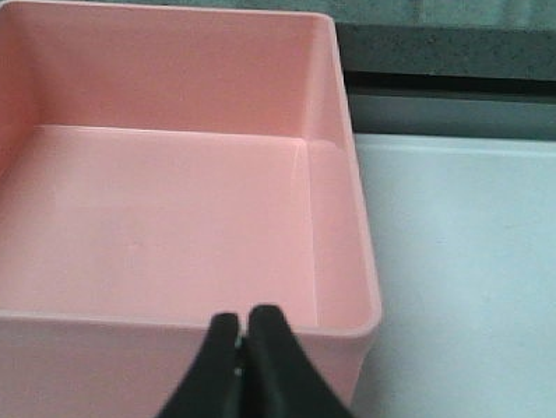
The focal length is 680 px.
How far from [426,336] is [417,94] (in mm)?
227

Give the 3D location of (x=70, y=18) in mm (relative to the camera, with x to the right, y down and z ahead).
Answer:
(-148, -135, 478)

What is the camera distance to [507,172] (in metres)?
0.513

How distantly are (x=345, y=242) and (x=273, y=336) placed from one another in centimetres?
20.8

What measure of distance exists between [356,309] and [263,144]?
272mm

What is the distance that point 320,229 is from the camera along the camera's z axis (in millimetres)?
398

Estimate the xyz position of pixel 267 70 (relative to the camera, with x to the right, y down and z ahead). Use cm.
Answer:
(-0.8, -10.2, 49.9)

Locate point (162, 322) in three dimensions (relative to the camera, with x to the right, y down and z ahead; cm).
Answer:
(-4.0, 3.9, 23.7)

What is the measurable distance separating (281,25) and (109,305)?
0.232m

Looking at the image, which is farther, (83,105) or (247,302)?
(83,105)

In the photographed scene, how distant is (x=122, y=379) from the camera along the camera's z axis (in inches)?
9.92

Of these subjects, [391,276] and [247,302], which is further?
[391,276]

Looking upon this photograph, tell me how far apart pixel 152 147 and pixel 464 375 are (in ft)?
0.914

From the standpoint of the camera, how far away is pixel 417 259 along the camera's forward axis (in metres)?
0.422

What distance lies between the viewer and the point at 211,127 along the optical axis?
52.8 centimetres

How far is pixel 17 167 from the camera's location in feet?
1.571

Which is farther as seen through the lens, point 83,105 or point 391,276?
point 83,105

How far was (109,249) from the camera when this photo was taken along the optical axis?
407 mm

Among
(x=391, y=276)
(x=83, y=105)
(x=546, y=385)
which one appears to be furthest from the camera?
(x=83, y=105)

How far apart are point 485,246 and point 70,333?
284mm

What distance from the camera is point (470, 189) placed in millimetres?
492

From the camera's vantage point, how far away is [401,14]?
0.512 meters

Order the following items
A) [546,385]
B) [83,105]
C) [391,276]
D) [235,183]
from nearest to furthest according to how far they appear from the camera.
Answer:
[546,385]
[391,276]
[235,183]
[83,105]
